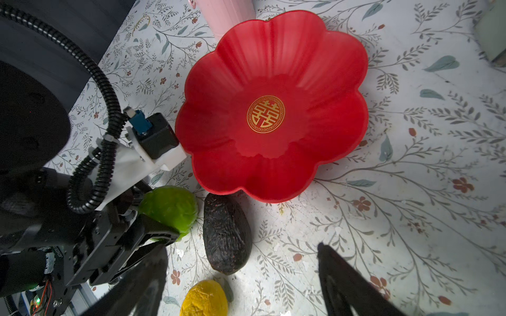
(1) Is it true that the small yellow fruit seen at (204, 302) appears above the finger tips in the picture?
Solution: no
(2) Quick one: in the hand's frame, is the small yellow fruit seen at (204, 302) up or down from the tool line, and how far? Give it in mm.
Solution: 135 down
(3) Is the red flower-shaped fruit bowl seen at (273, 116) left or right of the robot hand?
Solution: right
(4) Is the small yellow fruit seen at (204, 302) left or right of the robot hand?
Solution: left
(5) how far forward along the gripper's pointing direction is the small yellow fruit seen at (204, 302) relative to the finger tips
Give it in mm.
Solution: 44
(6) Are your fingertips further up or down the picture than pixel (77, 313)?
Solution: up
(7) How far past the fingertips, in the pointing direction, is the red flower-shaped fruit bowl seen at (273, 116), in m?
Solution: 0.201
